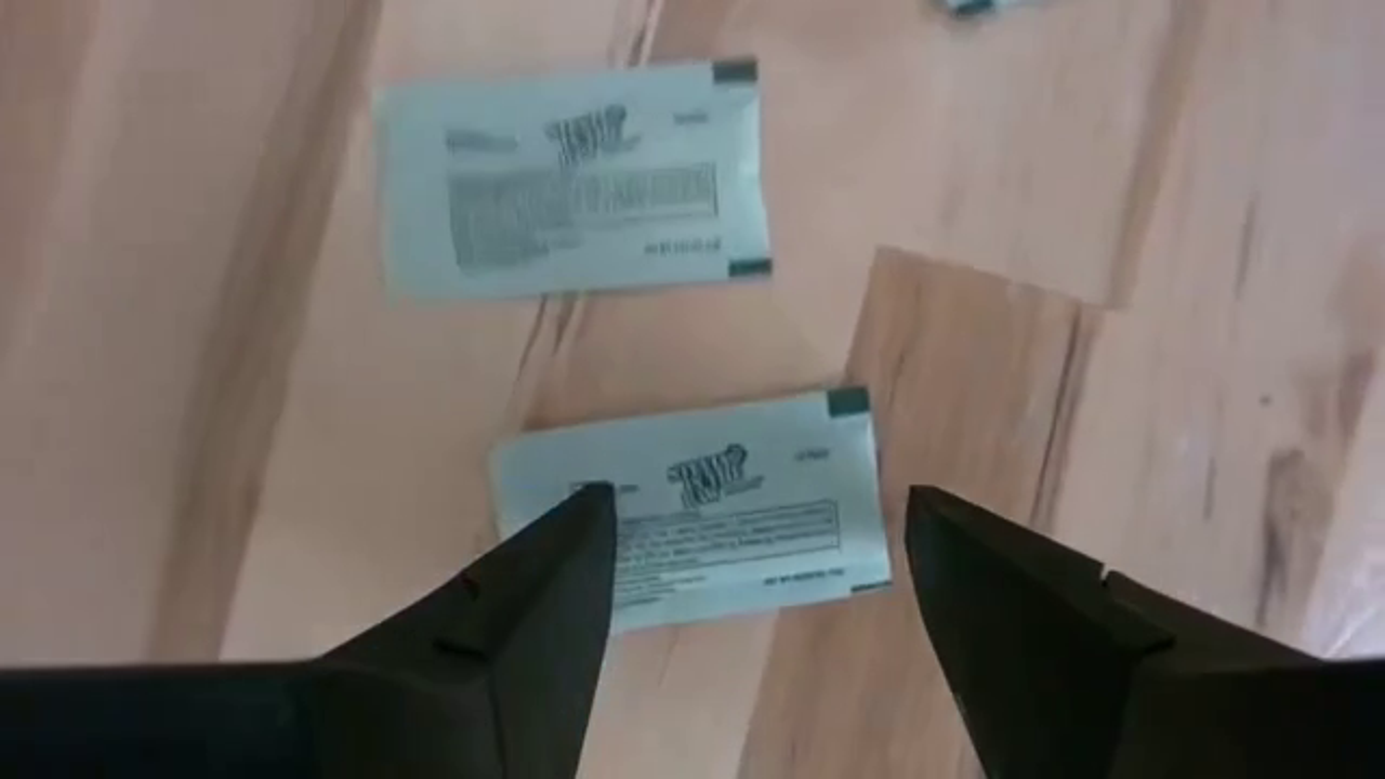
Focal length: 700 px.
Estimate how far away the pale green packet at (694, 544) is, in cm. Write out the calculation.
Physical size: about 3.2 cm
Edge pixels: (675, 412), (705, 620)
Size in pixels = sqrt((705 - 675)^2 + (620 - 412)^2) = 210 px
Distance from the camera = focal length * physical size / size in pixels = 700 * 3.2 / 210 = 10.7 cm
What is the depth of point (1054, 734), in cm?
6.9
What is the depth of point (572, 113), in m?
0.11
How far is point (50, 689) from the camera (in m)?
0.04
